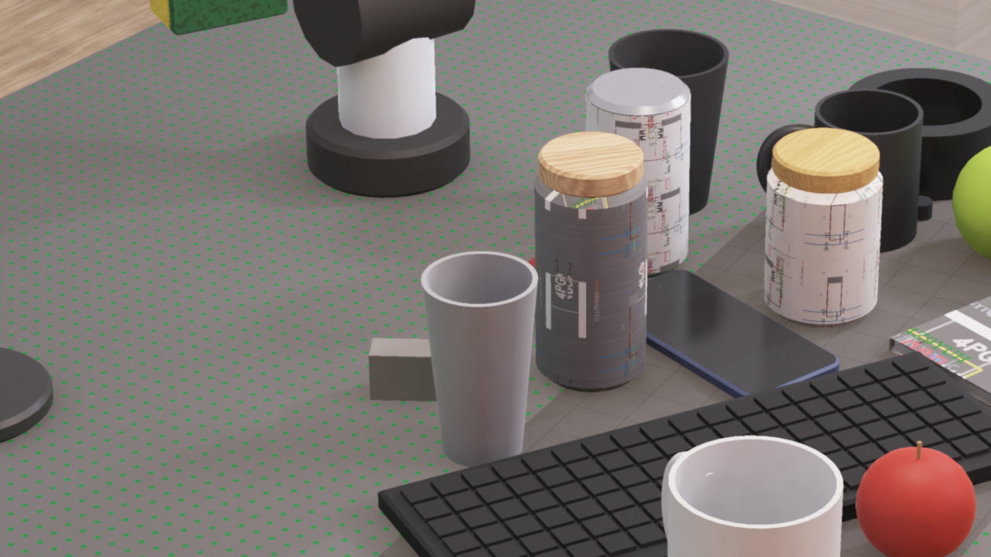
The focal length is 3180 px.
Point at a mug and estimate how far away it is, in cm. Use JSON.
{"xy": [752, 497], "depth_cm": 167.1}
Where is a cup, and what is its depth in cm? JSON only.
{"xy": [480, 351], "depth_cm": 179.4}
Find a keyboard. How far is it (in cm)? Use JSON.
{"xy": [629, 463], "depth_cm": 180.9}
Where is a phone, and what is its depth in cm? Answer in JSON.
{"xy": [727, 337], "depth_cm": 195.3}
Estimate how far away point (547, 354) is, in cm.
190.9
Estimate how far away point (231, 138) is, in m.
2.230
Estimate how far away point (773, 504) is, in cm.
167.1
